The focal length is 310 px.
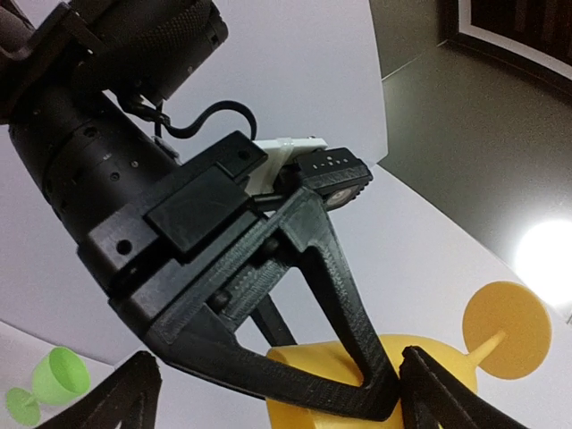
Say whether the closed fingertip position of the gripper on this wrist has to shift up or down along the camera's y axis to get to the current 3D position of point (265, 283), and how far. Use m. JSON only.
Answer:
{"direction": "up", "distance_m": 0.033}

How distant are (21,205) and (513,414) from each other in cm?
94.0

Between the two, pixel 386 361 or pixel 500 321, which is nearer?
pixel 386 361

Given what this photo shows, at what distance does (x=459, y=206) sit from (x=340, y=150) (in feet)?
2.393

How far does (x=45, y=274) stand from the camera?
17.50 inches

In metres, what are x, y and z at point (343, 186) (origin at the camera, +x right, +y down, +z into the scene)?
(0.033, -0.015, 0.155)

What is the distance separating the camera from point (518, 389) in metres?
0.407

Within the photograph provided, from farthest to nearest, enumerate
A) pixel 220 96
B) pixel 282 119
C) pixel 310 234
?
pixel 282 119, pixel 220 96, pixel 310 234

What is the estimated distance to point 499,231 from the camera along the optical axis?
2.149 ft

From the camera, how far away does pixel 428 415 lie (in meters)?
0.075

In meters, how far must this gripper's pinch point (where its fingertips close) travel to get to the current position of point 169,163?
0.089

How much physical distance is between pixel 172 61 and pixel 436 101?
112.0cm

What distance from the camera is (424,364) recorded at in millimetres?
77

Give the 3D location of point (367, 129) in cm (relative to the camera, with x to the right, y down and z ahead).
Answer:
(21.4, -20.9, 70.9)

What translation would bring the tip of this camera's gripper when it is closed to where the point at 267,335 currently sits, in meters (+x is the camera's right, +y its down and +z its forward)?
(-0.006, 0.010, 0.056)

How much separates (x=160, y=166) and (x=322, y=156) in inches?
3.15

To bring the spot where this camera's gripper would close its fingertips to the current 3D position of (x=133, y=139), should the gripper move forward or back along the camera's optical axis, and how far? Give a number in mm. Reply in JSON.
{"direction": "forward", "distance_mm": 21}

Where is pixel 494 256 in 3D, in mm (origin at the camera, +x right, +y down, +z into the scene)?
(529, 103, 625)

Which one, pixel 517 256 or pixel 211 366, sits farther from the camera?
pixel 517 256

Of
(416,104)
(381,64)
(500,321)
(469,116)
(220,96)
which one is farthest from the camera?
(381,64)

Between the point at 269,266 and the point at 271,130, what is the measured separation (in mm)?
502

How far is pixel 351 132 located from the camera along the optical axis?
0.685 m

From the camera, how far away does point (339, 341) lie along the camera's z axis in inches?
4.25

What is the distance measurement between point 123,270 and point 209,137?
18.01 inches

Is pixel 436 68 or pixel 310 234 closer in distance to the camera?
pixel 310 234

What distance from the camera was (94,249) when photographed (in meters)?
0.064

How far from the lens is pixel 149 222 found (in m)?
0.072
